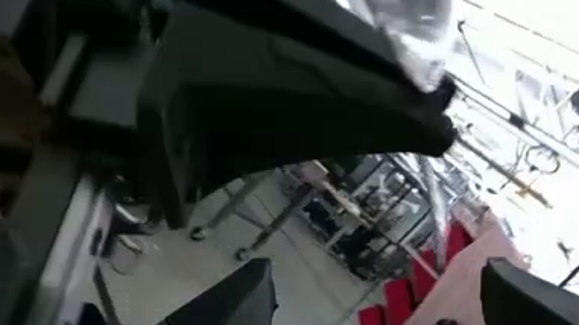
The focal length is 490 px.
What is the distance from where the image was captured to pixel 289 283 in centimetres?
446.6

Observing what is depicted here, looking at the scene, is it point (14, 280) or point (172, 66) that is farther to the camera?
point (172, 66)

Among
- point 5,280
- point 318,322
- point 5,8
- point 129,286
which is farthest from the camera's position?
point 318,322

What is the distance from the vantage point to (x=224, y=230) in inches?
171.81

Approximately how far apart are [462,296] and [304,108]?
3882 mm

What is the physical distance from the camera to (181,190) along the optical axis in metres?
0.12

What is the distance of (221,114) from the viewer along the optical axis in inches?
4.58

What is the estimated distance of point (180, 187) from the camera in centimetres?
11.7

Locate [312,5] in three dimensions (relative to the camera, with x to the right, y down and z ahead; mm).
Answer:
(6, -38, 122)

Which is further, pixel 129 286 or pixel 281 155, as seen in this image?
pixel 129 286

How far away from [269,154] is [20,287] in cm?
6.8

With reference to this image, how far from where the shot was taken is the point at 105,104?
10.2cm

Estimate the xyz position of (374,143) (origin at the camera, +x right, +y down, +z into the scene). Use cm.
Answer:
(2.2, -0.5, 12.8)

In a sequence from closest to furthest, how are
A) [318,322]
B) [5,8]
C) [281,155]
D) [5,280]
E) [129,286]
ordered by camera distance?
[5,280] < [5,8] < [281,155] < [129,286] < [318,322]

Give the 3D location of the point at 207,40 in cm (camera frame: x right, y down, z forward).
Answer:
(-1.7, -2.6, 10.8)

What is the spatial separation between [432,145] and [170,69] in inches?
2.64

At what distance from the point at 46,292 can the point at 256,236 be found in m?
4.63

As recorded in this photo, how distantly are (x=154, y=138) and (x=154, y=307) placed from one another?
268.5cm

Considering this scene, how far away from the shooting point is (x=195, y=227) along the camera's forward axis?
391.4 centimetres

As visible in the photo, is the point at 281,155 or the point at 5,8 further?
the point at 281,155

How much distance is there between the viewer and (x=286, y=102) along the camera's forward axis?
0.368ft

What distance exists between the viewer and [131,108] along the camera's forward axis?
0.10 m

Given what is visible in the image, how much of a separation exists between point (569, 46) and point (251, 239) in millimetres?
3173
